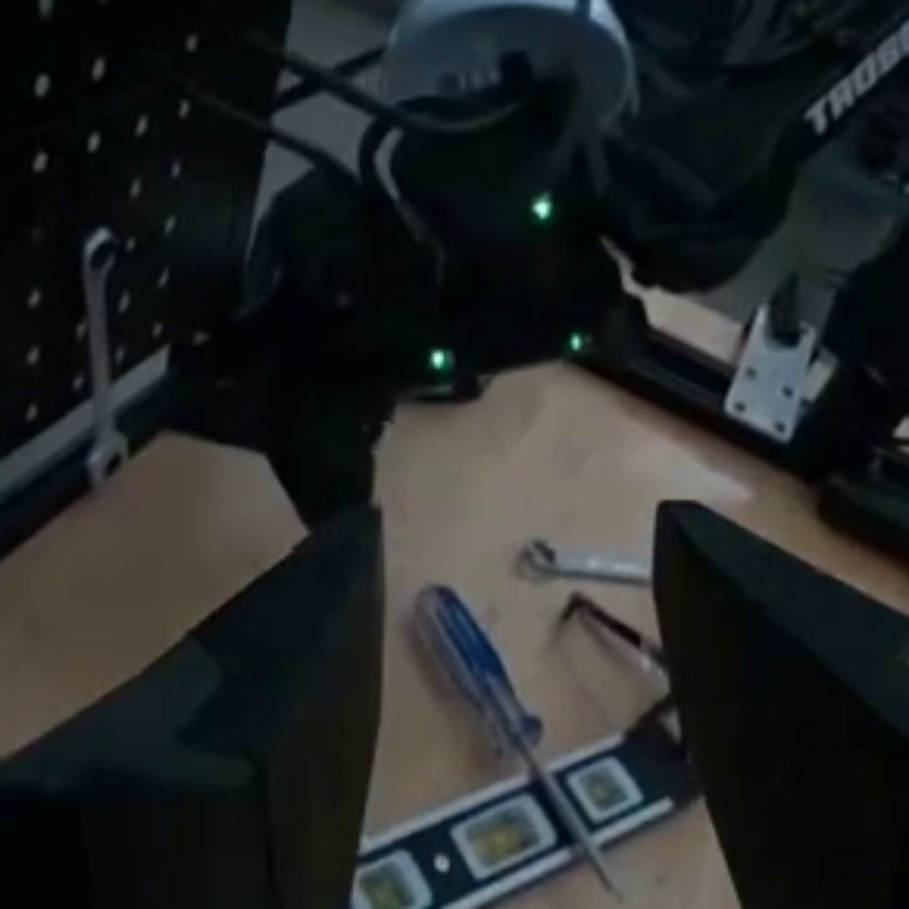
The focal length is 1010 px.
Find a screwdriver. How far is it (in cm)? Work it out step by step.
Pixel: (460, 645)
Endpoints: (423, 590), (605, 859)
Size in pixels = √((605 − 423)² + (859 − 590)²) = 325 px
Actual size ≈ 14.9 cm
Depth = focal length × actual size / size in pixels = 1010 × 14.9 / 325 = 46.3 cm
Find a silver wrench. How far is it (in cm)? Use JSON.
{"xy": [98, 248], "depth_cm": 45.8}
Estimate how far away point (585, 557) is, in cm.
58.8
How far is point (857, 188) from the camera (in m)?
3.484
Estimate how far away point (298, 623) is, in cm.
7.5
